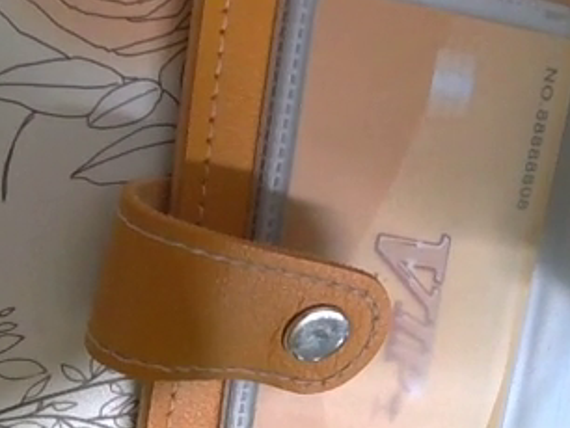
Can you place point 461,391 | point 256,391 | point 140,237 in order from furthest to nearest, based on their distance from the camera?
point 461,391 → point 256,391 → point 140,237

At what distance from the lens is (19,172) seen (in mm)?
93

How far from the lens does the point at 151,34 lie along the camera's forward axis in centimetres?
9.8

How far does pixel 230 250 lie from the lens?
0.090 metres

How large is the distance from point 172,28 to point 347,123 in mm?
29

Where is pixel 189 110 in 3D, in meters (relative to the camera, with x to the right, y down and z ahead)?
(-0.013, -0.014, 0.098)

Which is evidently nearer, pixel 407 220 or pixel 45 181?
pixel 45 181

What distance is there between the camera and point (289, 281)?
95 millimetres

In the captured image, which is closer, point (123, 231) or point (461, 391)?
point (123, 231)

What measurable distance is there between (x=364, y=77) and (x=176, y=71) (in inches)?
1.08

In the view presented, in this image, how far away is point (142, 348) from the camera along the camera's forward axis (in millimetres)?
92

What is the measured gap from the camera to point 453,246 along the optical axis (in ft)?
0.404

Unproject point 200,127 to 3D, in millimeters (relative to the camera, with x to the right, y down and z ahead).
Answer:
(-12, -12, 99)

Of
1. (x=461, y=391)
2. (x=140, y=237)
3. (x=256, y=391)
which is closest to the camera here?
(x=140, y=237)

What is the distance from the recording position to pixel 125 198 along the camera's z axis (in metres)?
0.091

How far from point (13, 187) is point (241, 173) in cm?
3.0

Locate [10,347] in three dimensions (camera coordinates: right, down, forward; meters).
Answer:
(-0.038, 0.018, 0.098)

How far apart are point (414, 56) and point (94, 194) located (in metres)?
0.052

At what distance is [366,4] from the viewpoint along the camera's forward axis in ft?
0.342

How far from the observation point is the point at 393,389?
0.407ft

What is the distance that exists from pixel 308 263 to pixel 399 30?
38 millimetres

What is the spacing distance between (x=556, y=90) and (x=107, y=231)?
3.14 inches

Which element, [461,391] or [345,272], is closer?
[345,272]
